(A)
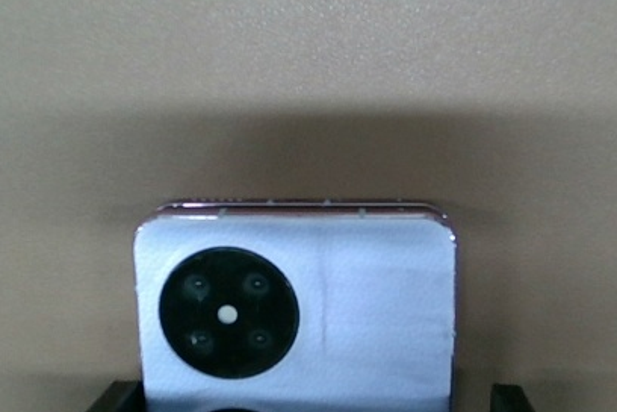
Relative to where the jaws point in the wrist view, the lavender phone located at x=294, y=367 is 20 mm up.
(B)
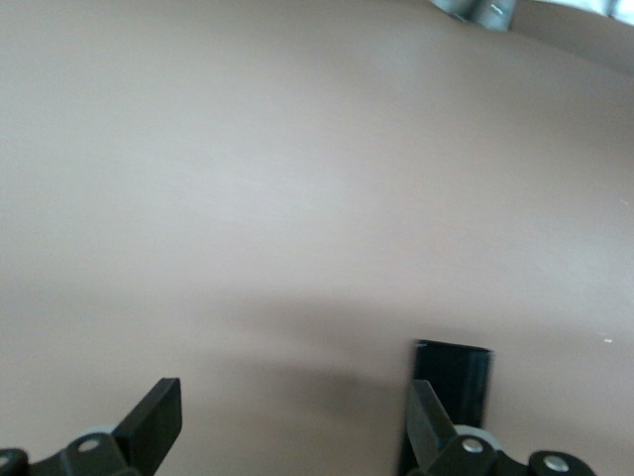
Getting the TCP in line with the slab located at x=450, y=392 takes 129 mm to the right and 90 mm down.
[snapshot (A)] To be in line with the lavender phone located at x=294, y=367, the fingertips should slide 4 mm to the left.
